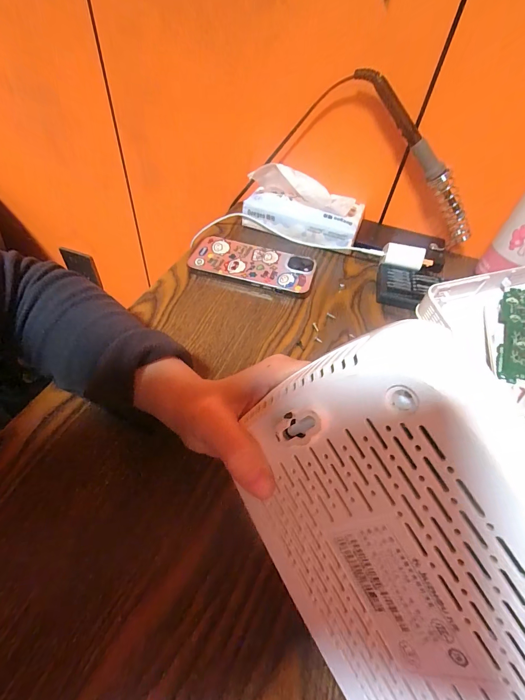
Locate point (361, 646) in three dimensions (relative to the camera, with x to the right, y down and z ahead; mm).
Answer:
(41, 123, 137)

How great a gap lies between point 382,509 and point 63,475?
0.214 metres

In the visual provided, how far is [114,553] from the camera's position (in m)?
0.201

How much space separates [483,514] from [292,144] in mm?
472

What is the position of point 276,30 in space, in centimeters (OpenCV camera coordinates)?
(1.7, -38.4, 39.7)

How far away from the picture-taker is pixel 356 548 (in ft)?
0.424

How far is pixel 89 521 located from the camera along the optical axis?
21.3 centimetres

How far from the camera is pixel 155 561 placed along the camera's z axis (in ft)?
0.656

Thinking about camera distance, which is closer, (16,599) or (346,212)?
(16,599)

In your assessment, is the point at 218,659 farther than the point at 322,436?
Yes

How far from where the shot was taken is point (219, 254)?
0.403 meters

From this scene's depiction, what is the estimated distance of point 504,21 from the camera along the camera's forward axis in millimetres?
345

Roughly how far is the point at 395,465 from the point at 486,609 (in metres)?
0.048

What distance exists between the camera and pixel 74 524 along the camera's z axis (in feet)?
0.693

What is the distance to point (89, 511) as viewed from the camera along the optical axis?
0.217 m

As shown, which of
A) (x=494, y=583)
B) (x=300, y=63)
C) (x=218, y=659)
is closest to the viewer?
(x=494, y=583)

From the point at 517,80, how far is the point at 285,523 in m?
0.574

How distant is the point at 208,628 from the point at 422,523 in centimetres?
14.8

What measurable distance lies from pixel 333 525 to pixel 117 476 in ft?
0.538

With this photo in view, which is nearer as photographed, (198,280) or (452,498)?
(452,498)

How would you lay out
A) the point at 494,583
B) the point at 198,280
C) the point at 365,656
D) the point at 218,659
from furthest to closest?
the point at 198,280 > the point at 218,659 > the point at 365,656 > the point at 494,583

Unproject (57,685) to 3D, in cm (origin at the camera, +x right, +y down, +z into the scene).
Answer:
(-10.2, 16.6, 16.4)

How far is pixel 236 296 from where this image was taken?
369 millimetres
